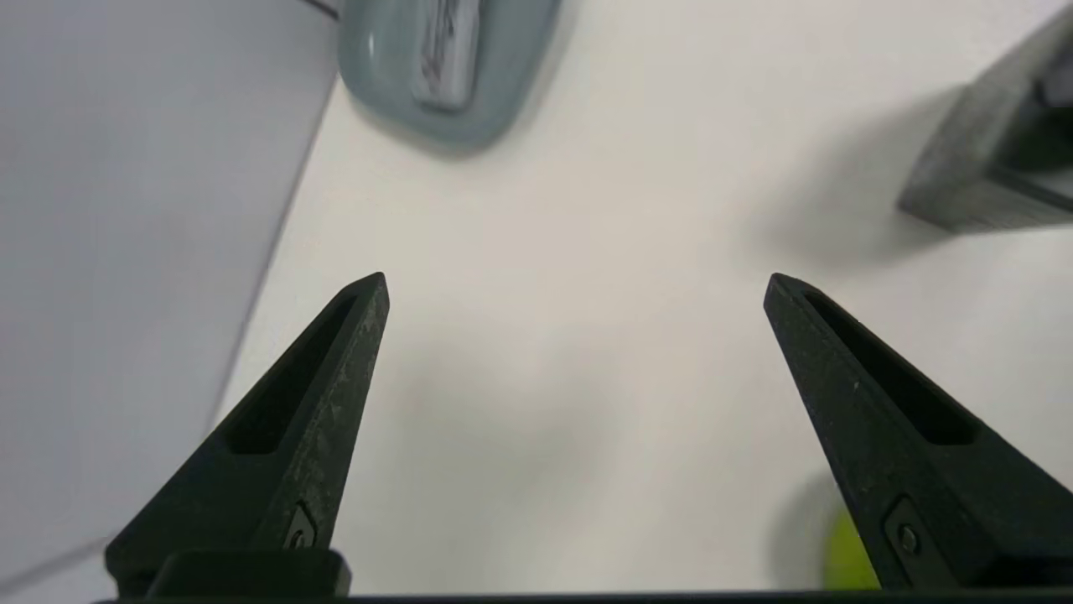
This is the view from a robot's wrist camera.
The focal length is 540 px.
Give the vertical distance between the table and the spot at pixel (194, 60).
Its height is 0.097 m.
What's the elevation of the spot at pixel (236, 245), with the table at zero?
It's 0.034 m up.
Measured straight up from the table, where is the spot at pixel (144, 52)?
It's 0.122 m up.
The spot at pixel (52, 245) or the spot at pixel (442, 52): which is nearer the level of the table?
The spot at pixel (442, 52) is lower.
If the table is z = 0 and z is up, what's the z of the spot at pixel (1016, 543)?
It's 0.221 m up.
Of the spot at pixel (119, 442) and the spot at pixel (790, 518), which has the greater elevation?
The spot at pixel (119, 442) is higher.
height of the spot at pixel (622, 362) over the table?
Its height is 0.000 m.
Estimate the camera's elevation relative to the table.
It's 0.300 m up.
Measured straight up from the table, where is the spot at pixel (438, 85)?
It's 0.015 m up.
